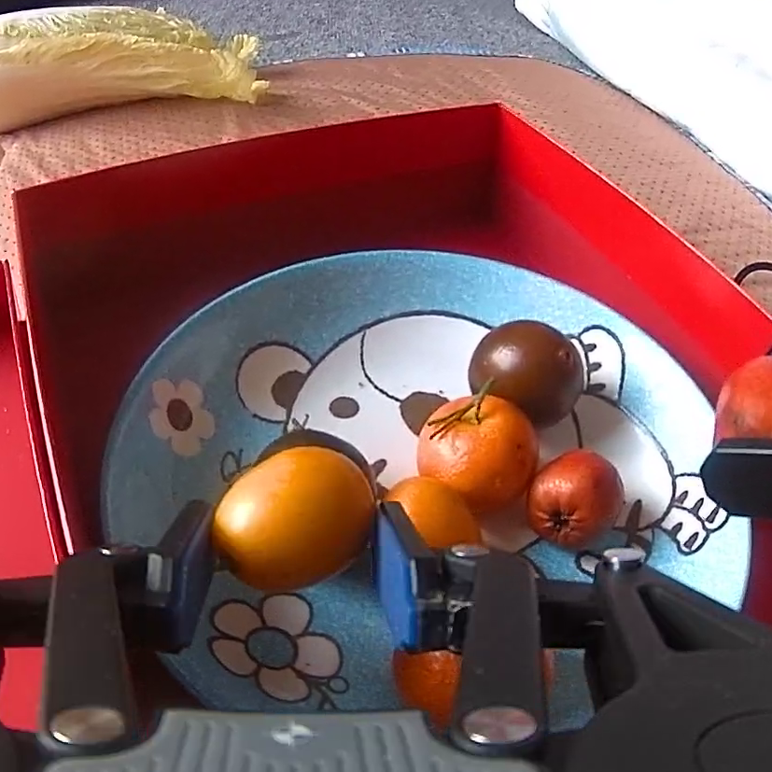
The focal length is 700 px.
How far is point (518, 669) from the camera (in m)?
0.070
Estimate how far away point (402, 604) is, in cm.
11.4
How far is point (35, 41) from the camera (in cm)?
40.2
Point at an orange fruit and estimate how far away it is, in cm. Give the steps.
Pixel: (293, 517)
Opposite edges: (264, 460), (324, 579)
Size in pixels = sqrt((324 - 264)**2 + (579 - 460)**2) = 133 px
Actual size ~ 2.9 cm
Depth = focal length * actual size / size in pixels = 700 * 2.9 / 133 = 15.3 cm
